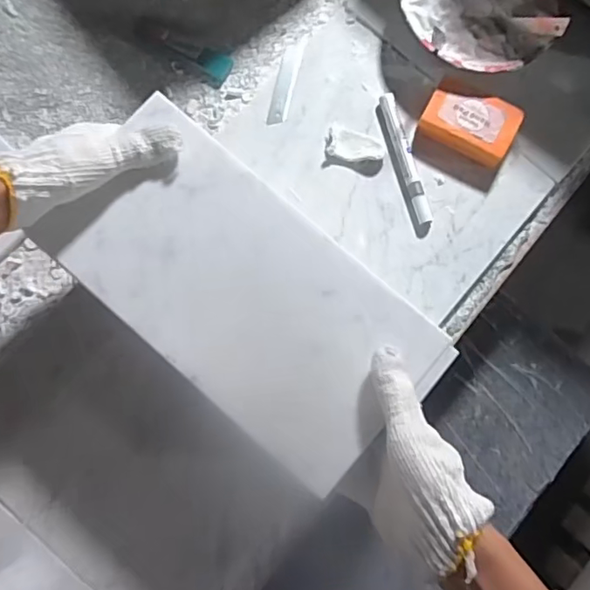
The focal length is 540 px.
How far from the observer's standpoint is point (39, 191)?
0.372m

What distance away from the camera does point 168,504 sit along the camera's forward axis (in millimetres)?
520

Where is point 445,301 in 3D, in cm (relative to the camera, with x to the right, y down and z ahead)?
(15.4, 0.7, 55.2)

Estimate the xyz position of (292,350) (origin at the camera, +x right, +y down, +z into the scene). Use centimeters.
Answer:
(-0.2, 4.1, 40.1)

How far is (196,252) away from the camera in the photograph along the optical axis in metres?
0.408

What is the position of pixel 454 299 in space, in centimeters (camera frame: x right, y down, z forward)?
(16.3, 0.5, 55.4)

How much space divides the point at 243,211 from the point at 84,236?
0.405 feet

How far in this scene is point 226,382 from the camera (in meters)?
0.394

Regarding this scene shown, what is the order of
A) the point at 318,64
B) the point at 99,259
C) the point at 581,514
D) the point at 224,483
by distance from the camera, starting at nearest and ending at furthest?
the point at 99,259 < the point at 224,483 < the point at 318,64 < the point at 581,514

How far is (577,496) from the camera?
126.2 centimetres

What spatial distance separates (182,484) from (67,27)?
1.675 feet

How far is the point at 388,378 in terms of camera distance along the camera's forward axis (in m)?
0.367

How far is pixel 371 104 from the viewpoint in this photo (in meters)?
0.575

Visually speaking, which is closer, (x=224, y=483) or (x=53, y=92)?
(x=224, y=483)

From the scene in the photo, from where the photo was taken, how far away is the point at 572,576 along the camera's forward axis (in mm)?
1229

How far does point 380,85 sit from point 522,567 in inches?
18.26

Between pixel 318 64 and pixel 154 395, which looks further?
pixel 318 64

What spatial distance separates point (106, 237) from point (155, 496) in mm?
261

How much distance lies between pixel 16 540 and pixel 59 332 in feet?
0.645

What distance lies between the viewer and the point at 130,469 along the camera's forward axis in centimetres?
52.4

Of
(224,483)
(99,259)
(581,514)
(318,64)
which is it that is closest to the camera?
(99,259)

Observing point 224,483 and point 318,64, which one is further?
point 318,64

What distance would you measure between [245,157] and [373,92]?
6.06 inches
